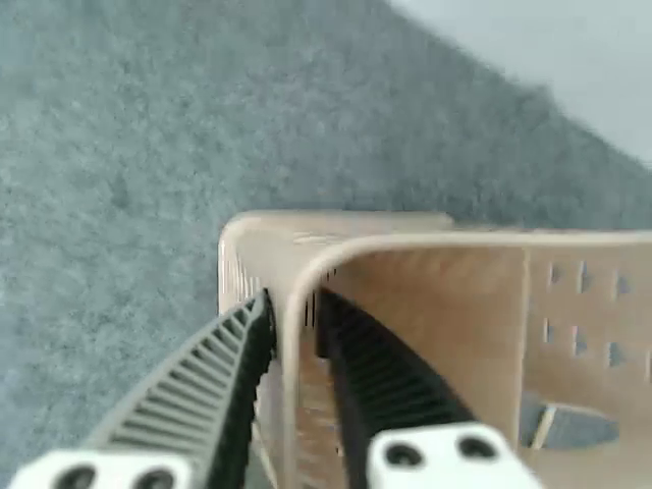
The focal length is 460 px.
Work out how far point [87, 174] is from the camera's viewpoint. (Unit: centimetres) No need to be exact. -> around 25 centimetres
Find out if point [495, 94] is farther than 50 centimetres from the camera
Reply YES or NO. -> NO
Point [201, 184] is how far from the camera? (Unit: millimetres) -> around 266 millimetres
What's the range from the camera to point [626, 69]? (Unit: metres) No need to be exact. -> around 0.28 metres
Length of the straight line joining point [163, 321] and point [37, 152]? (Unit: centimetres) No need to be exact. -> around 12 centimetres
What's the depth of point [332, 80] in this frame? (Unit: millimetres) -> around 294 millimetres
